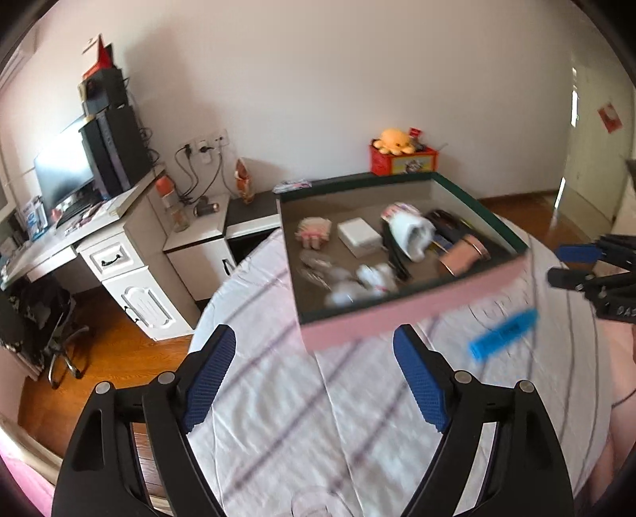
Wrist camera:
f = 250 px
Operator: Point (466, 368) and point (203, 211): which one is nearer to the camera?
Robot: point (466, 368)
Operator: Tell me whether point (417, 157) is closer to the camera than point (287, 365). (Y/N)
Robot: N
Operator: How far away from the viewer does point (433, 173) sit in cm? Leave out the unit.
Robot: 38.0
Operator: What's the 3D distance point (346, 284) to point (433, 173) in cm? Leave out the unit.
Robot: 30.1
